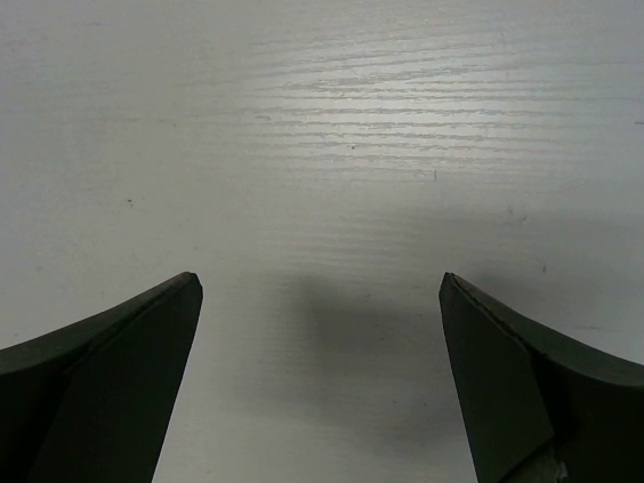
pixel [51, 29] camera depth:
225 mm
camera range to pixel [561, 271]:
183 mm
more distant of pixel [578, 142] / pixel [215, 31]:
Pixel [215, 31]
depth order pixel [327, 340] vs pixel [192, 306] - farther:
Pixel [327, 340]
